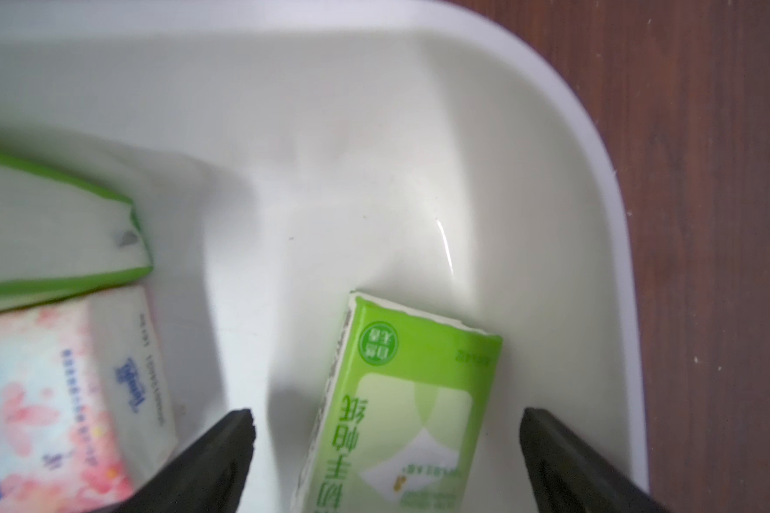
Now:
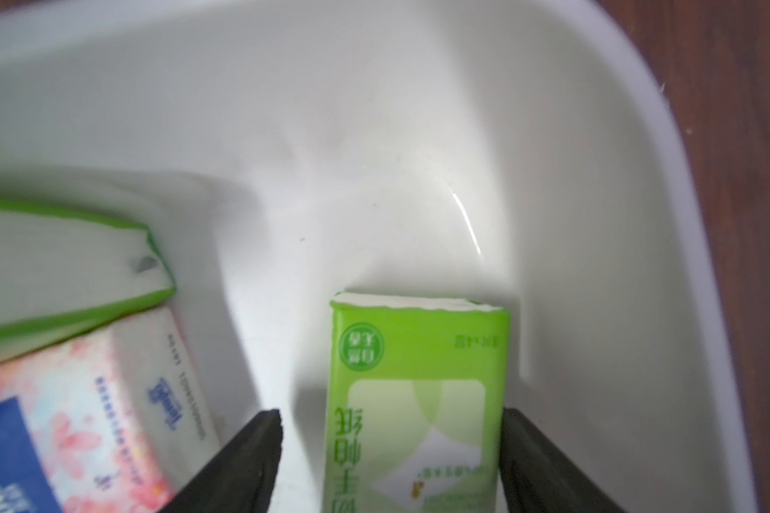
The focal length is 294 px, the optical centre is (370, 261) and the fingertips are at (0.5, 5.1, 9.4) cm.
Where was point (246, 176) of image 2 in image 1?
[245, 169]
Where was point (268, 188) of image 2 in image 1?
[264, 184]
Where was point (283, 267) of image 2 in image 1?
[268, 262]
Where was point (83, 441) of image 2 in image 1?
[37, 415]
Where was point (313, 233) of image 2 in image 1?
[301, 234]
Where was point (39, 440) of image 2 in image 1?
out of view
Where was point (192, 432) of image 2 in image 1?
[152, 417]
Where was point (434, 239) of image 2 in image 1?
[414, 257]
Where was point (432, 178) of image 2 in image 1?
[419, 202]
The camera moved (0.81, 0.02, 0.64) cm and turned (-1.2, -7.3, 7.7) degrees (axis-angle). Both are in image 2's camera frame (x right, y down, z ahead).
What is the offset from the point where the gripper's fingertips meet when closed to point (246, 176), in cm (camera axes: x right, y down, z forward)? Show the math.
Same point in image 1: (245, 169)
Lens distortion: small
Without the rotation = (245, 169) rotated by (1.2, 7.3, -7.7) degrees = (276, 181)
Parallax in x = 276 - 246 = 30 px
Pixels from centre = 276 - 370 = -94 px
Depth = (focal length · move right - pixels from centre · move ahead) / parallax = (294 · 0.81 - (-94) · 0.64) / 30 = (238.14 - (-60.16)) / 30 = 298.3 / 30 = 9.9 cm
Right of the camera ≈ -4.2 cm
Down from the camera ≈ -2.7 cm
Offset = (right, down, depth) - fingertips = (-4.2, -2.7, 9.9) - (0.5, 5.1, 9.4) = (-4.7, -7.8, 0.5) cm
Between the fingers? no
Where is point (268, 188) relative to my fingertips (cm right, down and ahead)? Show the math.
Same point in image 1: (264, 184)
Lens distortion: small
Without the rotation = (264, 184) rotated by (1.2, 7.3, -7.7) degrees = (295, 192)
Parallax in x = 295 - 268 = 27 px
Pixels from centre = 295 - 370 = -75 px
Depth = (focal length · move right - pixels from centre · move ahead) / parallax = (294 · 0.81 - (-75) · 0.64) / 27 = (238.14 - (-48)) / 27 = 286.14 / 27 = 10.6 cm
Right of the camera = (x - centre x) · depth / focal length = (268 - 370) · 10.6 / 294 = -3.7 cm
Down from the camera = (y - centre y) · depth / focal length = (188 - 261) · 10.6 / 294 = -2.6 cm
Offset = (right, down, depth) - fingertips = (-3.7, -2.6, 10.6) - (0.5, 5.1, 9.4) = (-4.2, -7.7, 1.2) cm
Between the fingers? no
